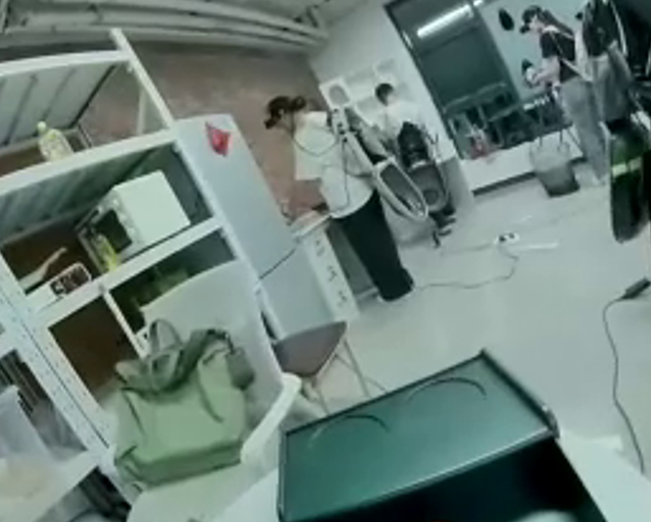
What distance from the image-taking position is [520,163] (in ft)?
13.551

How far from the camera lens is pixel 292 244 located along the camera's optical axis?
2.162m

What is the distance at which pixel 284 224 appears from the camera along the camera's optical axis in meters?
2.134

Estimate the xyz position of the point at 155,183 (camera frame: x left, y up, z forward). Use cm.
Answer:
(64.0, 32.4, 141.6)

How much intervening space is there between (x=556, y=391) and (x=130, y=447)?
1.426 meters

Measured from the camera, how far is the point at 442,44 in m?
4.227

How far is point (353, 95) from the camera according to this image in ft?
14.182

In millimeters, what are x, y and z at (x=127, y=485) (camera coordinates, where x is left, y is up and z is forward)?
(566, -657, 895)

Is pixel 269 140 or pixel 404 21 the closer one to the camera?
pixel 269 140

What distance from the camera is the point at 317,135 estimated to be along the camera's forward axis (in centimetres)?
245.8

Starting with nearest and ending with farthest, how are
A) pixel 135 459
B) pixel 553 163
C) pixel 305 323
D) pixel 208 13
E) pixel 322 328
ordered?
pixel 135 459 < pixel 322 328 < pixel 305 323 < pixel 208 13 < pixel 553 163

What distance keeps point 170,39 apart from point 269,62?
145.3 centimetres

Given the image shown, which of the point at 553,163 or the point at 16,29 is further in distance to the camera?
the point at 553,163

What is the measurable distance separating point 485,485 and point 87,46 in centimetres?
280.5

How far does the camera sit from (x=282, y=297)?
6.180 ft

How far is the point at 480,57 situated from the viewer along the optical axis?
13.403 ft

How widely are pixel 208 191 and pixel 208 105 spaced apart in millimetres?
1581

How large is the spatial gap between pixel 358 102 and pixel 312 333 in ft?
11.189

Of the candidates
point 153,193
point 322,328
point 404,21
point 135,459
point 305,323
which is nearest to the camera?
point 135,459

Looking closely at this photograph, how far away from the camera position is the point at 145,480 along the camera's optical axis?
847 millimetres

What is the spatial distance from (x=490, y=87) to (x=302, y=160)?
2.783 m

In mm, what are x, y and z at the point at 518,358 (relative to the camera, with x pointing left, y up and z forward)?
(-808, -366, 1553)

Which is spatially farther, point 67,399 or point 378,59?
point 378,59
